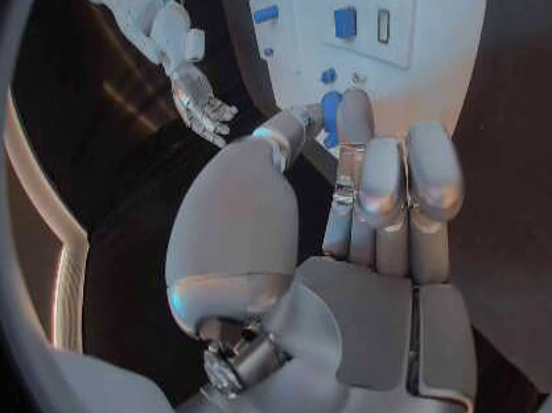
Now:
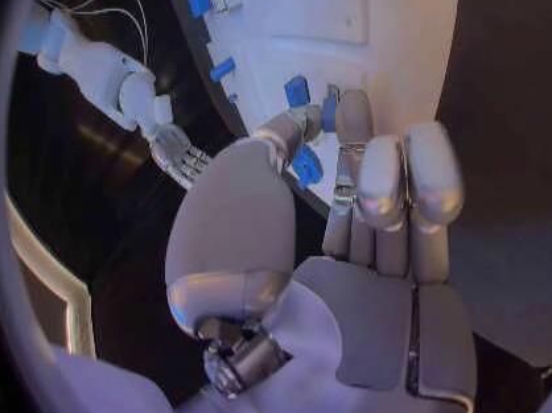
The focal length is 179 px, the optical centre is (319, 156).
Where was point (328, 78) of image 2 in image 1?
[379, 4]
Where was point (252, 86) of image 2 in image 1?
[293, 34]
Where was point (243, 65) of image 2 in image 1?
[286, 12]
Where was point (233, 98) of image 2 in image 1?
[267, 53]
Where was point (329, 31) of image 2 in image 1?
out of view
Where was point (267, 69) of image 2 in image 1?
[313, 10]
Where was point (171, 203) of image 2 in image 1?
[183, 171]
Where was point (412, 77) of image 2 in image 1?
out of view
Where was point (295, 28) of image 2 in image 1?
out of view
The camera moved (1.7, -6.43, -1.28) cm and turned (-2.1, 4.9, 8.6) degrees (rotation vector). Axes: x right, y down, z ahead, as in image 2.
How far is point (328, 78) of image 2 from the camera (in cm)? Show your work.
In image 1: (379, 4)
Lens distortion: too large to triangulate
Depth by eye ~ 14.3 cm
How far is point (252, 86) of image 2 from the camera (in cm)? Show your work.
In image 1: (293, 34)
Lens distortion: too large to triangulate
Depth by eye ~ 25.0 cm
